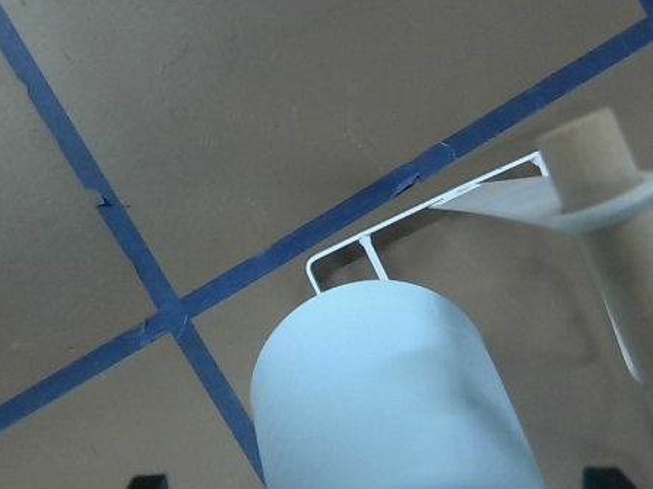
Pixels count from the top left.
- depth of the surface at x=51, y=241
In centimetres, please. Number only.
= 29
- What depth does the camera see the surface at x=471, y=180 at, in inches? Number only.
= 11
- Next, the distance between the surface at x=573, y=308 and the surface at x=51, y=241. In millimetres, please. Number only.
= 224
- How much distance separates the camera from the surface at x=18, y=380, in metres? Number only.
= 0.29
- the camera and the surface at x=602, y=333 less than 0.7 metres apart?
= yes
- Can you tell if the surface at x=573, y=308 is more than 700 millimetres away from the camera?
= no
